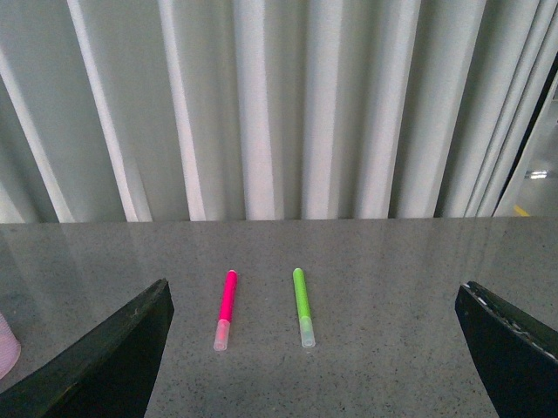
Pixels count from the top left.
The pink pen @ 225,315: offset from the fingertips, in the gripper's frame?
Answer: Left: 77 mm; down: 264 mm; forward: 240 mm
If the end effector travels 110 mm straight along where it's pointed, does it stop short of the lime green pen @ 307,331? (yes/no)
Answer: Yes
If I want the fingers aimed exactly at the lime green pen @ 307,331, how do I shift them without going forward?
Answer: Right: 25 mm; down: 266 mm
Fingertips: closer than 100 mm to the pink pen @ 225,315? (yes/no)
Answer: No
